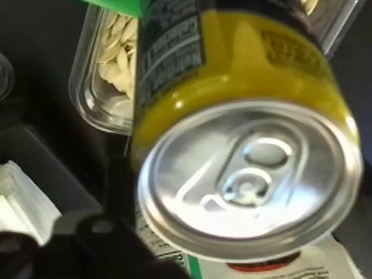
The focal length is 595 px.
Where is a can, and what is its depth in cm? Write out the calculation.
Position in the image: (247, 43)
Opposite edges: (132, 123), (316, 41)
Apparent size = √((316 - 132)² + (123 - 41)²) = 201 px
Actual size ≈ 5.1 cm
Distance from the camera = focal length · actual size / apparent size = 595 · 5.1 / 201 = 15.1 cm
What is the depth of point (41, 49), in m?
0.406
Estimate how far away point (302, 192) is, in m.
0.142
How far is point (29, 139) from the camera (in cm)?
39.7
